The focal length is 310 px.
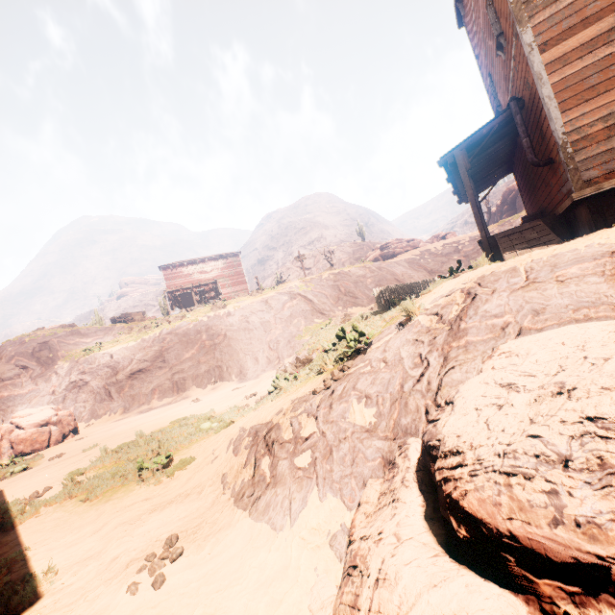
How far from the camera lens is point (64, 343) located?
2688 cm

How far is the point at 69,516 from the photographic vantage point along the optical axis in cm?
586

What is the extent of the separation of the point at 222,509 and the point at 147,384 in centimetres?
1888

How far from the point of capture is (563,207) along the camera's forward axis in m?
7.12

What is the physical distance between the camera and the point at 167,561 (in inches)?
146

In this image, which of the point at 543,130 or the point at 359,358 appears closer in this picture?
the point at 359,358

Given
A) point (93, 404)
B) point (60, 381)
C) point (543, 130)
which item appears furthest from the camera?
point (60, 381)

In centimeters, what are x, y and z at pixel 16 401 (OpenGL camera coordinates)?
(-2010, -648, -2127)

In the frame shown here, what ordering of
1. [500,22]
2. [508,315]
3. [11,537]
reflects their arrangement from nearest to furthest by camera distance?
[508,315] → [11,537] → [500,22]

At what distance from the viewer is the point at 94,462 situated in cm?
873

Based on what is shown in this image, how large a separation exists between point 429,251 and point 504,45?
96.5 feet

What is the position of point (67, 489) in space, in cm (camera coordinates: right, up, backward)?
(-528, -401, -677)

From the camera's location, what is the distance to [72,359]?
2408 cm

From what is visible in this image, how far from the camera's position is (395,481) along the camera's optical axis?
107 inches

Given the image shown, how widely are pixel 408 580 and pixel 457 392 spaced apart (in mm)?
1529

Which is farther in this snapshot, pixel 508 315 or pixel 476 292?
pixel 476 292

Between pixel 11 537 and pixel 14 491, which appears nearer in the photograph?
pixel 11 537

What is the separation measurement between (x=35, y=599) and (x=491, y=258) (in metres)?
11.0

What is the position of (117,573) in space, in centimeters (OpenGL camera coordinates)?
(-233, -326, -377)

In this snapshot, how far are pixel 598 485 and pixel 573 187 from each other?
7358 millimetres

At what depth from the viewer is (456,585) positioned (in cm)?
147

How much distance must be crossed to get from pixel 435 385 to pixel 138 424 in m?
14.8

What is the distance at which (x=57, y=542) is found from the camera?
4961 millimetres
